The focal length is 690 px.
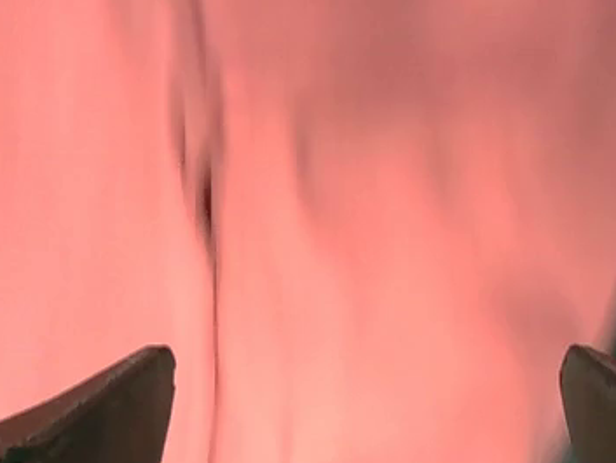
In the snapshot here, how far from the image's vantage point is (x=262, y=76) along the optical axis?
19.7 centimetres

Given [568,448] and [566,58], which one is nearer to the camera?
[566,58]

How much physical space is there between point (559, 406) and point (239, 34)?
16.0 centimetres

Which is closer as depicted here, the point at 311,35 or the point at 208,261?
the point at 311,35

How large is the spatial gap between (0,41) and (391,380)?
0.159m

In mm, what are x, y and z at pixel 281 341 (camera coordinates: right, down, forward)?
(-9, 38, 233)

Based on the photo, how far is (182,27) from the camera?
197 millimetres

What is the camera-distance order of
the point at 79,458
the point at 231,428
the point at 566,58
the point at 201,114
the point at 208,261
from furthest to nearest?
the point at 231,428 > the point at 208,261 > the point at 201,114 > the point at 566,58 > the point at 79,458

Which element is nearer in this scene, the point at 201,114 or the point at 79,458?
the point at 79,458

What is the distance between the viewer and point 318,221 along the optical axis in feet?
0.698

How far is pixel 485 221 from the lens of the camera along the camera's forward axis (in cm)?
20.5

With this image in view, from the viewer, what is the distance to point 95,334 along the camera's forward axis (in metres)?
0.244

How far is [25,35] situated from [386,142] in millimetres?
107

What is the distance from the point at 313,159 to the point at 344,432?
0.336 feet

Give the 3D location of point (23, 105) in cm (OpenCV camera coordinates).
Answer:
(-8.4, -3.7, 21.4)

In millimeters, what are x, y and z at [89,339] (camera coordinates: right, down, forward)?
(-76, 38, 245)

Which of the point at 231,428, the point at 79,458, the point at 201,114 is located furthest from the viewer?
the point at 231,428

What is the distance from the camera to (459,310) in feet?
0.717

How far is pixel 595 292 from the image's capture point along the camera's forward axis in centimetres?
20.9

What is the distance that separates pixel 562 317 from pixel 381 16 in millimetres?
109

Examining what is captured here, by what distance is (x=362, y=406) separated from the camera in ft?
0.784

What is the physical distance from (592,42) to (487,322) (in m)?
0.091

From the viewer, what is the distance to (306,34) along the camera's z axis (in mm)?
190
